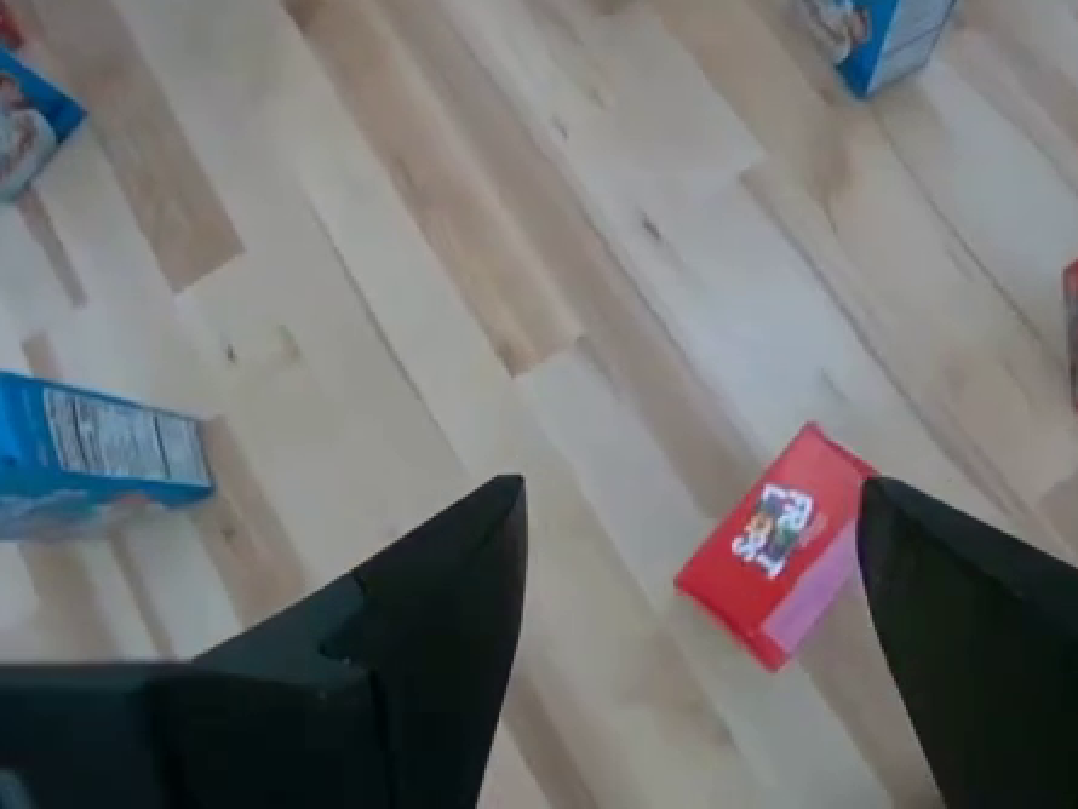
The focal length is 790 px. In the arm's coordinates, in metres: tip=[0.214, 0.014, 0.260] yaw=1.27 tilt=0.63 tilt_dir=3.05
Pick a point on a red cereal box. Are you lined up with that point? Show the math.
Red cereal box: at (769, 570)
Spot straight below the gripper: (727, 553)
Gap right in the picture ≈ 0.013 m
Gap up in the picture ≈ -0.005 m
Picture right, in the arm's axes = (cos(yaw), sin(yaw)) = (cos(1.27), sin(1.27)) = (0.296, 0.955)
Picture up, in the arm's axes = (-sin(yaw), cos(yaw)) = (-0.955, 0.296)
Move = gap right × picture right + gap up × picture up = 0.013 × (0.296, 0.955) + (-0.005) × (-0.955, 0.296) = (0.009, 0.011) m
New position = tip + move = (0.214, 0.014) + (0.009, 0.011) = (0.223, 0.025) m
Distance to move = √(0.009² + 0.011²) = 0.014 m
Lined up (within 0.02 m)? 0.014 < 0.02, so yes
